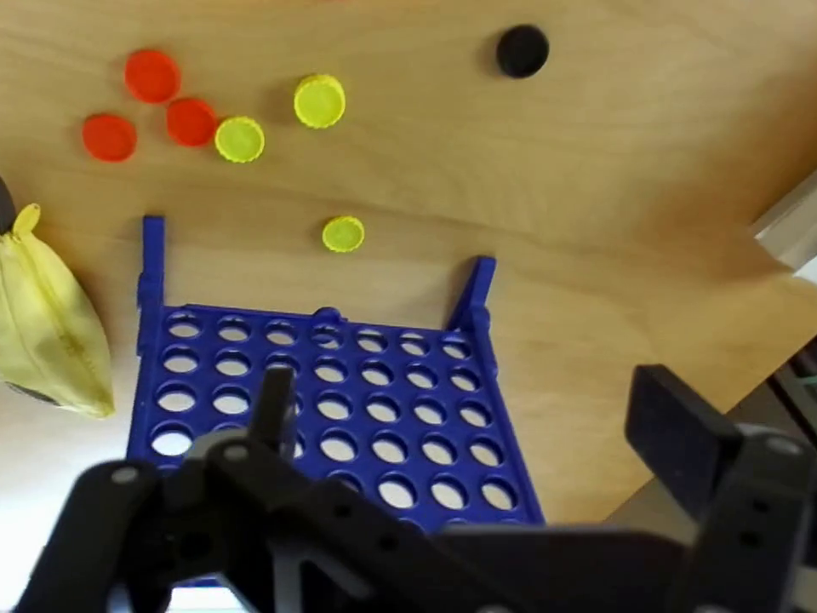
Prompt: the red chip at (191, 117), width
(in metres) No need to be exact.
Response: 0.03 metres

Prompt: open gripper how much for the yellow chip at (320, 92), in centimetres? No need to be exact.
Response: 3 centimetres

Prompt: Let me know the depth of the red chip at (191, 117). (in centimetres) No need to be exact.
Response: 40 centimetres

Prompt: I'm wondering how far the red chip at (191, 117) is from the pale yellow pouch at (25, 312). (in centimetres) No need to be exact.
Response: 19 centimetres

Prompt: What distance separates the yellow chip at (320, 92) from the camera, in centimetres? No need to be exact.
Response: 39 centimetres

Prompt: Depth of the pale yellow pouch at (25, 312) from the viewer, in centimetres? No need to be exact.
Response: 45 centimetres

